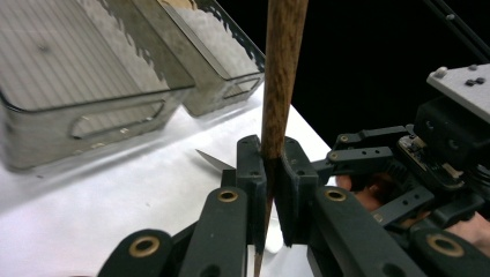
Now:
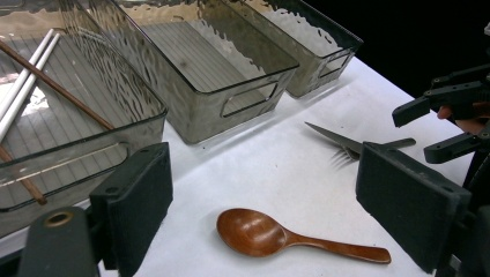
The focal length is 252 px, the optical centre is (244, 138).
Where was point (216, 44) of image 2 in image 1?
[105, 31]
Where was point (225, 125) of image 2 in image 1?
[81, 147]
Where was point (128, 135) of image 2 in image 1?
out of view
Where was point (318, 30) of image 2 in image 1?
[235, 43]
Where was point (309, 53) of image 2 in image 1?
[213, 71]
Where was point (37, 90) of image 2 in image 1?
out of view
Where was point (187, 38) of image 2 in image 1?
[64, 14]
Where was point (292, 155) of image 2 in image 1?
[173, 189]
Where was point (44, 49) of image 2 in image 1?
out of view
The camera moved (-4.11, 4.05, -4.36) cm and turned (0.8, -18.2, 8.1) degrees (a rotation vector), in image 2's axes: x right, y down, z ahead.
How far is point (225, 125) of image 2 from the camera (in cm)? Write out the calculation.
Match in image 1: (81, 147)
Lens distortion: small
Without the rotation = (81, 147) rotated by (-0.8, 18.2, -8.1) degrees = (180, 164)
Parallax in x = 180 - 225 = -45 px
Pixels from centre = 180 - 244 = -64 px
Depth = (focal length × move right - pixels from centre × move ahead) / parallax = (252 × (-4.11) - (-64) × (-4.36)) / (-45) = (-1035.72 - 279.04) / (-45) = -1314.76 / (-45) = 29.2 cm
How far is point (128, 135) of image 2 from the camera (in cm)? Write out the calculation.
Match in image 1: out of view, so can't triangulate
Depth ≈ 18.2 cm
